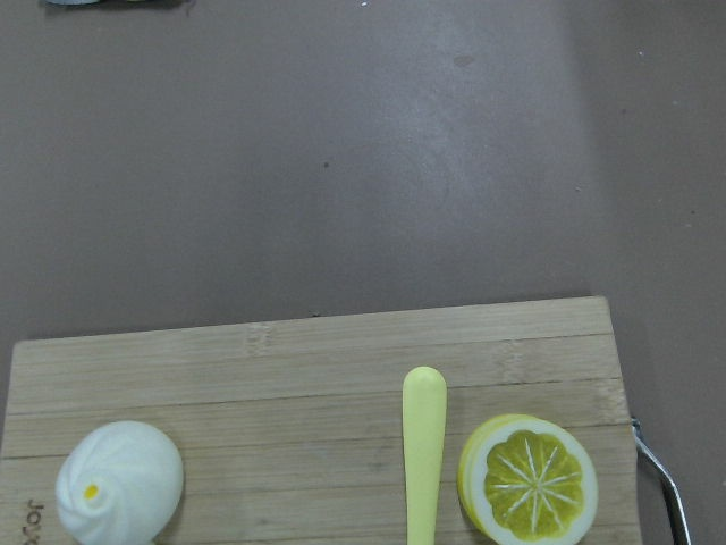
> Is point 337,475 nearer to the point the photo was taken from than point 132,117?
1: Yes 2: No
1
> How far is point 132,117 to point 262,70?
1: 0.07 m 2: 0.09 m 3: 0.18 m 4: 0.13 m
2
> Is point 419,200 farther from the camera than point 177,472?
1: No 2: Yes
2
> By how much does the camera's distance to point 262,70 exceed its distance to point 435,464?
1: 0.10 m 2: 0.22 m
1
